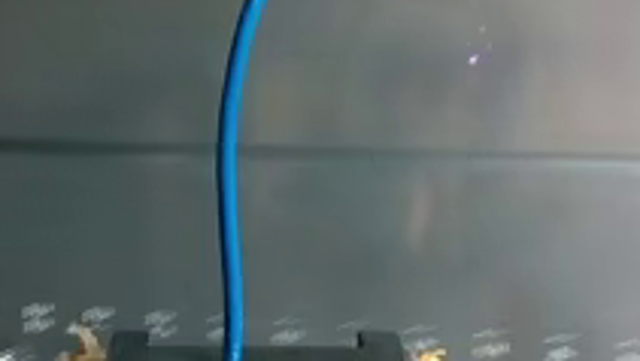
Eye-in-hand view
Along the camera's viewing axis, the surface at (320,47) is 26 centimeters out.
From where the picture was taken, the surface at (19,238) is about 28 centimeters away.
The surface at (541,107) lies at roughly 26 centimeters from the camera.
